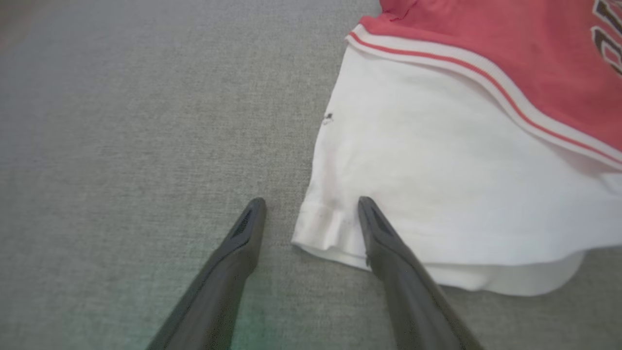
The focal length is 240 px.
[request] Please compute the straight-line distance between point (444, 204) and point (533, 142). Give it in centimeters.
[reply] around 5.4cm
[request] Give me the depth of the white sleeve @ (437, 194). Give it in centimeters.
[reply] around 10.0cm
